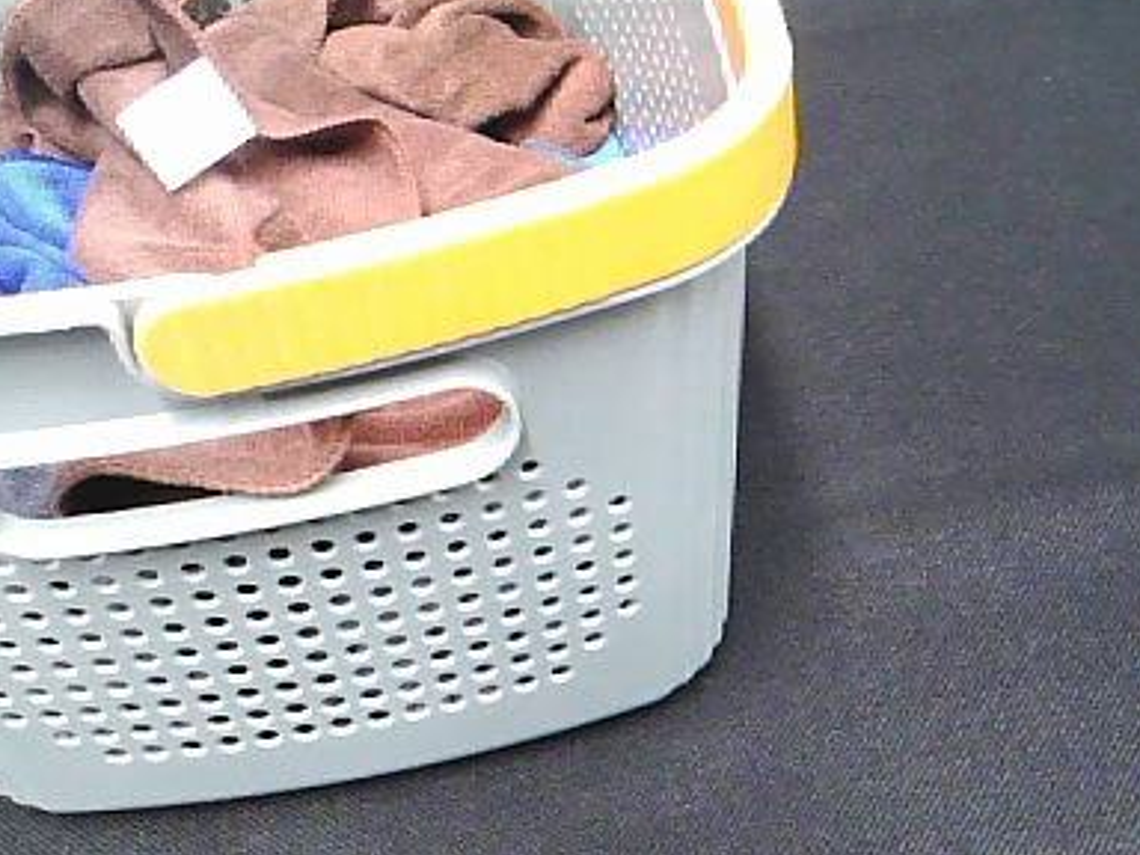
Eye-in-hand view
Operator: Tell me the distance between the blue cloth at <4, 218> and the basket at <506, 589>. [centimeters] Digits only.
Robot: 23.7
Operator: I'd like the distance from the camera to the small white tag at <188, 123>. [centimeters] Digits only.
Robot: 44.6
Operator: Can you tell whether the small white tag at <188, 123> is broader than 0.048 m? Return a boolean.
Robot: false
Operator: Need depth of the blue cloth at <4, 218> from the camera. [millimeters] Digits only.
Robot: 486
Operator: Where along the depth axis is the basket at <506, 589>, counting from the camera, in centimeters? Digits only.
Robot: 37.4
